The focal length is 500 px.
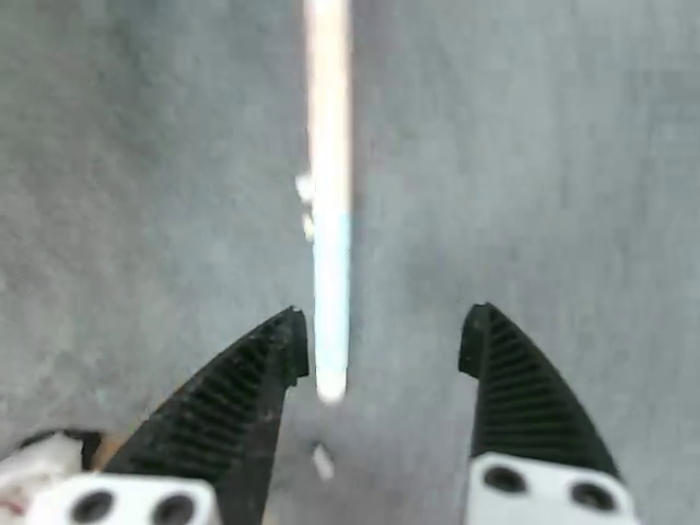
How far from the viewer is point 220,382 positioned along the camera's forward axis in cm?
10.3

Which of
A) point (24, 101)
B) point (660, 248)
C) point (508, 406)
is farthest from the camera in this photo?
point (660, 248)

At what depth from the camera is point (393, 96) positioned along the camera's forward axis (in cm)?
15.4

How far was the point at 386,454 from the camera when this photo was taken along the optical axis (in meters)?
0.198

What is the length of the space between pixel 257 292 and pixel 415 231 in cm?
5.8

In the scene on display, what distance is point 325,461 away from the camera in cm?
19.6

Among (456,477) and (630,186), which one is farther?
(456,477)

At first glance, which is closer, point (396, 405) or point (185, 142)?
point (185, 142)

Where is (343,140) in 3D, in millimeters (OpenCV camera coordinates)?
(0, -36, 156)

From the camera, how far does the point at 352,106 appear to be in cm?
15.4

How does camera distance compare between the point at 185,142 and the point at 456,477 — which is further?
the point at 456,477

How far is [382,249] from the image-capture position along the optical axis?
170mm

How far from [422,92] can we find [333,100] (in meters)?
0.028

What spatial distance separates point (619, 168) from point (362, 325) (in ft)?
0.334

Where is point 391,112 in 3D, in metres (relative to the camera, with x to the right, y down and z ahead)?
(0.015, -0.045, 0.156)

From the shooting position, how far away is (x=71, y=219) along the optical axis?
15.9 cm

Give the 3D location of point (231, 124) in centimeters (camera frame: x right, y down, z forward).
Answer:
(-3.4, -4.1, 15.3)

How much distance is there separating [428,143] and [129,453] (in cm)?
12.1

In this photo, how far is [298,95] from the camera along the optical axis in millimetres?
152

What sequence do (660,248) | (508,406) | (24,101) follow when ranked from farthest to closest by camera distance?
(660,248)
(24,101)
(508,406)

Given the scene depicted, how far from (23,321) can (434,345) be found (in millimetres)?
143

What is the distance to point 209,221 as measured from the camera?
0.162 meters
